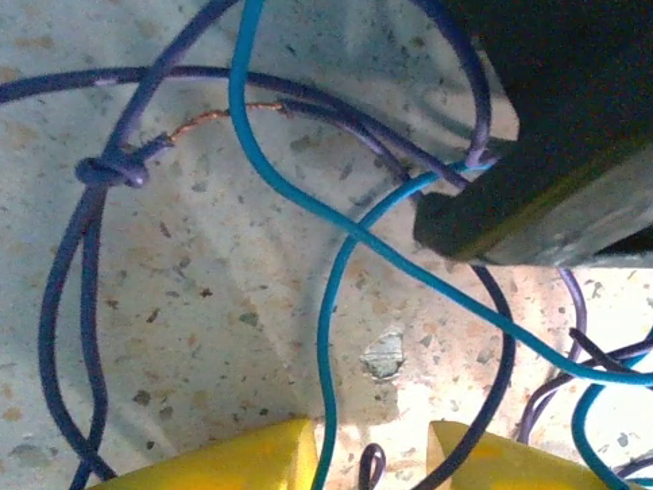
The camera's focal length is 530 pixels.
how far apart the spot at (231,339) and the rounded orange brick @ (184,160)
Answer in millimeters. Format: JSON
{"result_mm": null}

